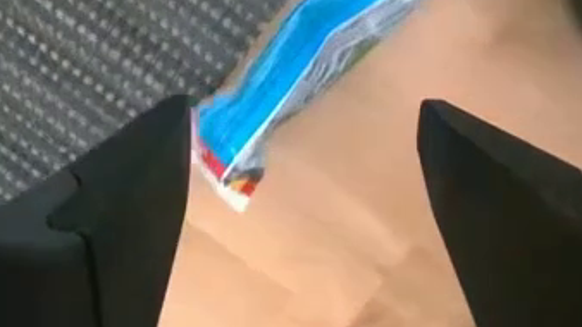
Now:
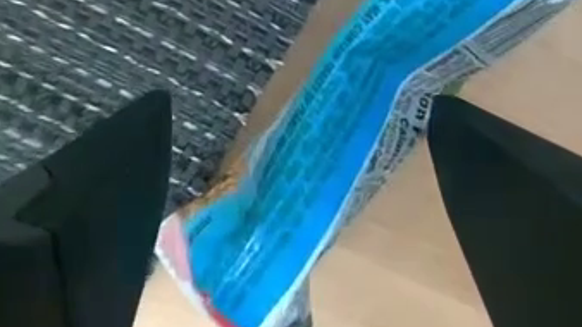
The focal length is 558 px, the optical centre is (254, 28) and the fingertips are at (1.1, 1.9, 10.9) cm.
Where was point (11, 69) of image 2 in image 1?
[112, 9]
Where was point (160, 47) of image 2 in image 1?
[199, 8]
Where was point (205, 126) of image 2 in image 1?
[217, 59]
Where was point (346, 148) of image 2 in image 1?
[291, 65]
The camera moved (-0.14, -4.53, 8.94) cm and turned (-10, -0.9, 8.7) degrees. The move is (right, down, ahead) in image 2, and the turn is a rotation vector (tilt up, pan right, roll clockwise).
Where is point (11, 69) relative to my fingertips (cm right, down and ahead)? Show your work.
In image 1: (112, 9)
Lens distortion: small
Corrected for the turn = (112, 9) rotated by (10, 0.9, -8.7) degrees = (110, -68)
Shift in y = -68 - 69 = -137 px
Pixels from centre = -68 - 28 = -96 px
Depth = (focal length * move down - pixels from centre * move ahead) / shift = (558 * (-4.53) - (-96) * 8.94) / (-137) = (-2527.74 - (-858.24)) / (-137) = -1669.5 / (-137) = 12.2 cm
Right of the camera = (x - centre x) * depth / focal length = (11 - 254) * 12.2 / 558 = -5.3 cm
Down from the camera = (y - centre y) * depth / focal length = (69 - 28) * 12.2 / 558 = 0.9 cm
Offset = (right, down, depth) - fingertips = (-5.3, 0.9, 12.2) - (1.1, 1.9, 10.9) = (-6.4, -1.0, 1.3) cm
Between the fingers? no
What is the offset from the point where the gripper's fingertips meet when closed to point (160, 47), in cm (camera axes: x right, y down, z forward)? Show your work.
In image 1: (199, 8)
Lens distortion: small
Corrected for the turn = (199, 8) rotated by (10, 0.9, -8.7) degrees = (197, -83)
Shift in y = -83 - 47 = -130 px
Pixels from centre = -83 - 28 = -111 px
Depth = (focal length * move down - pixels from centre * move ahead) / shift = (558 * (-4.53) - (-111) * 8.94) / (-130) = (-2527.74 - (-992.34)) / (-130) = -1535.4 / (-130) = 11.8 cm
Right of the camera = (x - centre x) * depth / focal length = (160 - 254) * 11.8 / 558 = -2.0 cm
Down from the camera = (y - centre y) * depth / focal length = (47 - 28) * 11.8 / 558 = 0.4 cm
Offset = (right, down, depth) - fingertips = (-2.0, 0.4, 11.8) - (1.1, 1.9, 10.9) = (-3.1, -1.5, 0.9) cm
Between the fingers? maybe
